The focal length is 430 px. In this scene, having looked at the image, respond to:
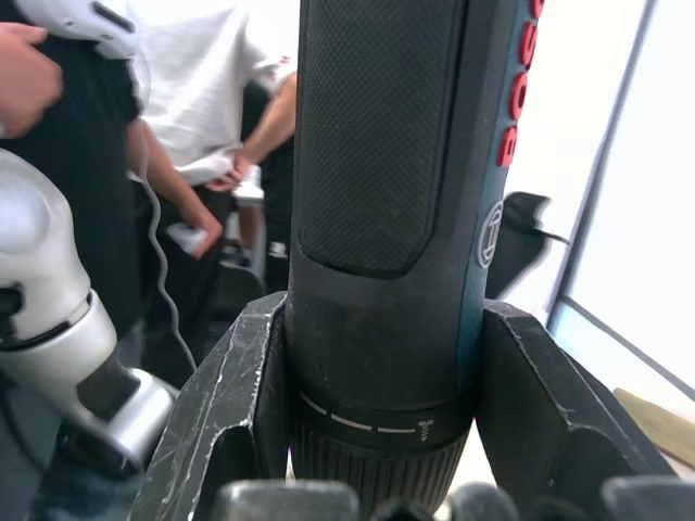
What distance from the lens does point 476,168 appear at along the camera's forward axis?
0.061m

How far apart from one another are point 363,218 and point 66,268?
0.258 meters

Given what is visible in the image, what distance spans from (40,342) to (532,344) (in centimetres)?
27.9

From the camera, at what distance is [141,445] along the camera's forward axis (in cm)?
29.4

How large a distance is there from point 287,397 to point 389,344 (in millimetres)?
24

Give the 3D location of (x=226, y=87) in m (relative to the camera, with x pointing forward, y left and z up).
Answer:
(0.949, 0.272, 0.381)

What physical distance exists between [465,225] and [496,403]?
0.034m

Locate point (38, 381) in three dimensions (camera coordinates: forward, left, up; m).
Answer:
(0.259, 0.190, -0.076)

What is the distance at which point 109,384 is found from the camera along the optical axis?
0.289 meters

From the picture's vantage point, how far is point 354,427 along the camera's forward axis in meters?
0.075

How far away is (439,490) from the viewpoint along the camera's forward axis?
87 millimetres

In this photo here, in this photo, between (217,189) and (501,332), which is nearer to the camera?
(501,332)

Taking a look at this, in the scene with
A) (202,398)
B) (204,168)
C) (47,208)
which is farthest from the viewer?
(204,168)

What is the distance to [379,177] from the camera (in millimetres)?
60

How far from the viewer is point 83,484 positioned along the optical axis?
0.959 ft

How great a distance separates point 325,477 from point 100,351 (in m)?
0.252

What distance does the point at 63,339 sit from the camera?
25.5 cm

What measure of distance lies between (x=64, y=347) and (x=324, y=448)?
24.4 centimetres

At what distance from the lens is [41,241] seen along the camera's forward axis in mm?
233

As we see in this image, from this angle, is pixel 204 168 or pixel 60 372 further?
pixel 204 168

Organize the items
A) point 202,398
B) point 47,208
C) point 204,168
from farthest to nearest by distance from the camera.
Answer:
point 204,168 → point 47,208 → point 202,398

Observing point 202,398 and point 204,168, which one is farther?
point 204,168

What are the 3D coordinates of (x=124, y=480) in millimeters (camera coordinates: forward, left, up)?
(295, 156, -155)
